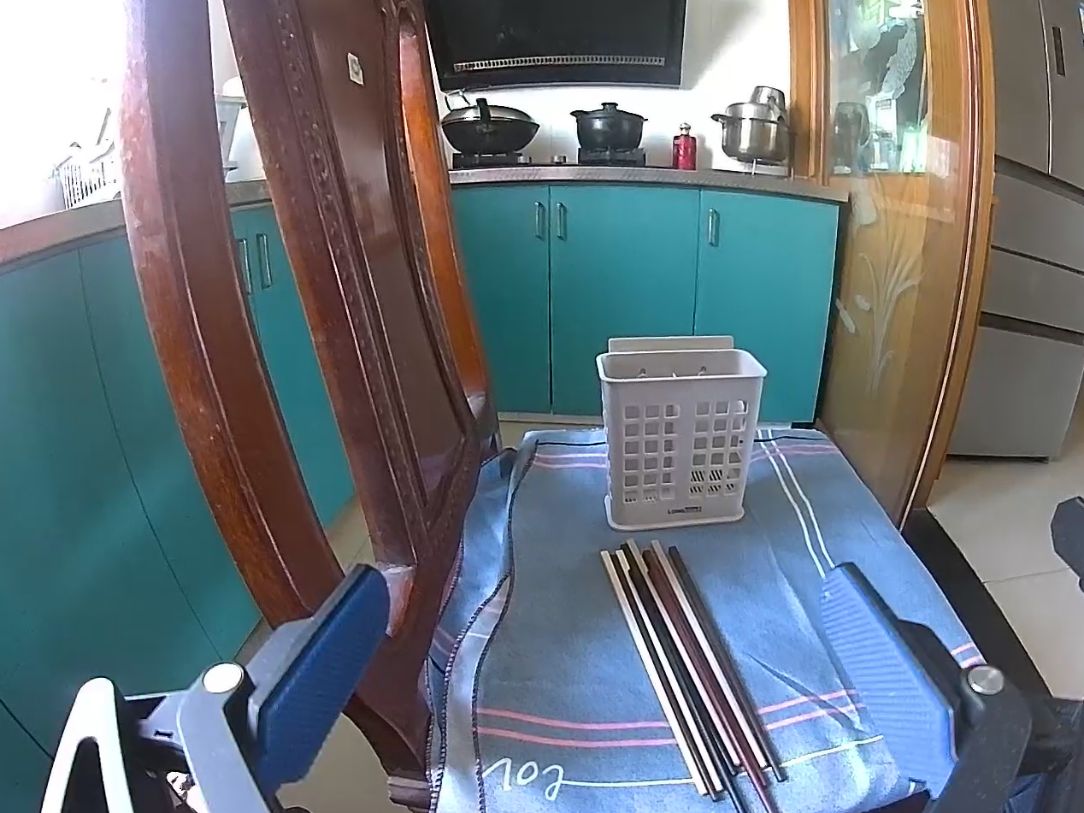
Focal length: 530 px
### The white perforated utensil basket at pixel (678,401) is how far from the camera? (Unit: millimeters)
445 millimeters or so.

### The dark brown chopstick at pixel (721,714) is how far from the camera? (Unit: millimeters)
303 millimeters or so.

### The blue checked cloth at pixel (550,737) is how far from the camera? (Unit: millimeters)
286 millimeters or so.

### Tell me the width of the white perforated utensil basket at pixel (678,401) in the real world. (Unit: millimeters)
The white perforated utensil basket at pixel (678,401): about 136 millimeters.

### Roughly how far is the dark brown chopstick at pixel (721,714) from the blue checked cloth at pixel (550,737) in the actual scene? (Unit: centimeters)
Roughly 11.2 centimeters.

